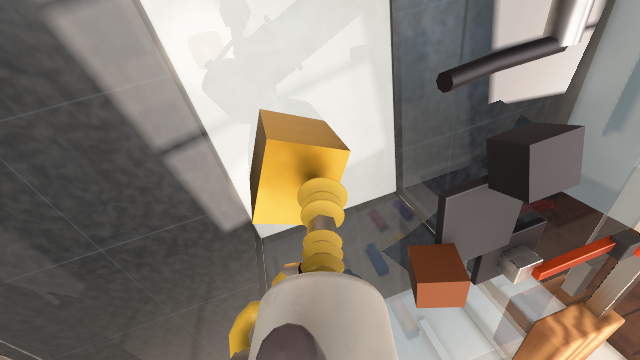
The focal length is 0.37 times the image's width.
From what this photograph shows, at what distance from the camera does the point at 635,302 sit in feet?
5.356

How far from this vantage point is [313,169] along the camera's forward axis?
135 millimetres

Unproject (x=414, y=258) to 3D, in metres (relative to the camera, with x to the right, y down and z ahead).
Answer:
(0.100, 0.083, 0.266)

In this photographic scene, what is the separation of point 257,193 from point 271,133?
33 millimetres

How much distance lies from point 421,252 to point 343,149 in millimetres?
191

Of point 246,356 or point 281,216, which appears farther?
point 281,216

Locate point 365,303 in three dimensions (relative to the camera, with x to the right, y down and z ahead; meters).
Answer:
(0.012, 0.032, 0.065)

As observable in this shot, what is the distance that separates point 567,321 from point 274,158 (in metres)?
0.754

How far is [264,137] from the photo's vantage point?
4.98 inches

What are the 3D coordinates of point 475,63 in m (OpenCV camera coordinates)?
(0.072, -0.054, 0.117)

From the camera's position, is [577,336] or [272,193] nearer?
[272,193]

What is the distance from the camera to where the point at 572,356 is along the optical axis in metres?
0.563

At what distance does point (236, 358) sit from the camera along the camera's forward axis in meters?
0.071

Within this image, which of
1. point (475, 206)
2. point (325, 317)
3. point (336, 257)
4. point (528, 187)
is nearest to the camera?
point (325, 317)

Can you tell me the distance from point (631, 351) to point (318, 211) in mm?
2452

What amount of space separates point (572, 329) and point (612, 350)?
1.758 meters

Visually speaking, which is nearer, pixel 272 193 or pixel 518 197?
pixel 272 193

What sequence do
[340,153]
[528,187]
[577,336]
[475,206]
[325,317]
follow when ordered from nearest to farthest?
[325,317]
[340,153]
[528,187]
[475,206]
[577,336]

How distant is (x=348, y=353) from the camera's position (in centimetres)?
5.3

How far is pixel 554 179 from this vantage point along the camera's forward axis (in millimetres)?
203

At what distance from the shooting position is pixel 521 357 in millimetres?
626

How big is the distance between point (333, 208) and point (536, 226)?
1.107ft

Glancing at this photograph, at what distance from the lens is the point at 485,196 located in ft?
0.820
